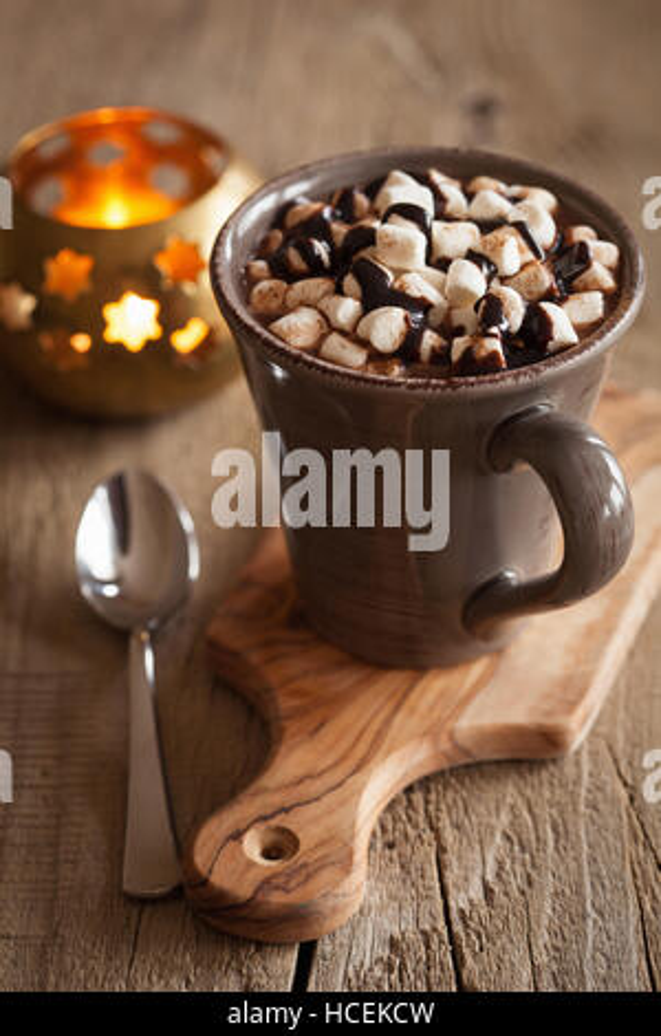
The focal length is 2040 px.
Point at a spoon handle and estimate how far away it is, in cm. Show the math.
Location: (146, 785)
Edge pixels: (139, 631), (150, 898)
Apparent size = √((150 - 139)² + (898 - 631)²) = 267 px
Actual size ≈ 6.1 cm
Distance = focal length · actual size / apparent size = 2040 · 6.1 / 267 = 46.6 cm
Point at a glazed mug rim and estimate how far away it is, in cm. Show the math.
Location: (417, 159)
Edge pixels: (214, 252), (642, 274)
Apparent size = √((642 - 214)² + (274 - 252)²) = 429 px
Actual size ≈ 9.9 cm
Distance = focal length · actual size / apparent size = 2040 · 9.9 / 429 = 47.1 cm
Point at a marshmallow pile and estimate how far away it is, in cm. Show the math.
Location: (430, 276)
Edge pixels: (250, 276), (615, 276)
Apparent size = 615 - 250 = 365 px
Actual size ≈ 8.2 cm
Distance = focal length · actual size / apparent size = 2040 · 8.2 / 365 = 45.8 cm
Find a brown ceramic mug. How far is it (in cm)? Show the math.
Location: (459, 417)
Edge pixels: (358, 157), (503, 642)
Apparent size = √((503 - 358)² + (642 - 157)²) = 506 px
Actual size ≈ 11.4 cm
Distance = focal length · actual size / apparent size = 2040 · 11.4 / 506 = 46.0 cm
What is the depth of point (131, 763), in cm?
48.0
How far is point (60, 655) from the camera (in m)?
0.513
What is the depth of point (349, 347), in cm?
44.7
